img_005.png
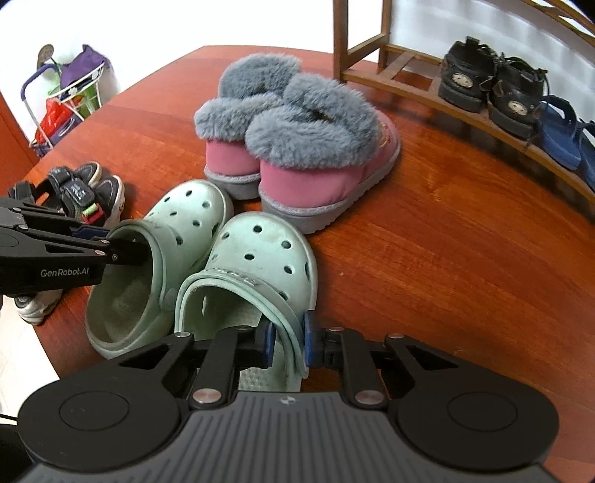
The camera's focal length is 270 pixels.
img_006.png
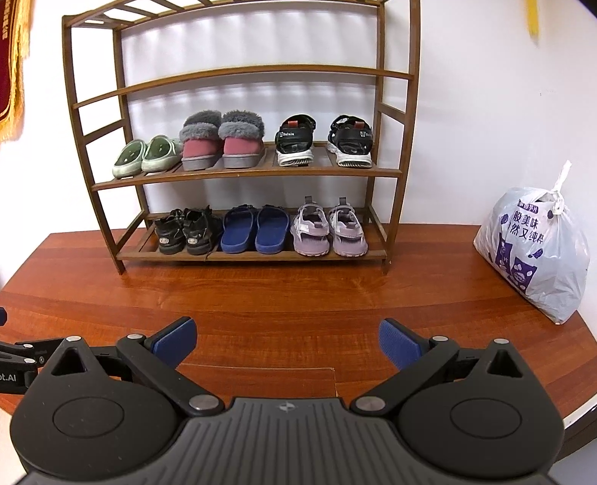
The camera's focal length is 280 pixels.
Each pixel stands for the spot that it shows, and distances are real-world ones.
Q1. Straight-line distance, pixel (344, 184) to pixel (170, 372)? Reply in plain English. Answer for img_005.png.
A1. The distance of pixel (344, 184) from pixel (170, 372) is about 187mm.

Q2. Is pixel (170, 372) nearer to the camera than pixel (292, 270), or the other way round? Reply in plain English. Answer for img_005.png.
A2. Between pixel (292, 270) and pixel (170, 372), the one more in the foreground is pixel (170, 372).

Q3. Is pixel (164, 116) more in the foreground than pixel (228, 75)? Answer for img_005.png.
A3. nope

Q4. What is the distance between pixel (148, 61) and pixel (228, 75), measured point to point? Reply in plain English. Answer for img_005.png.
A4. A straight line from pixel (148, 61) to pixel (228, 75) would be 929mm long.

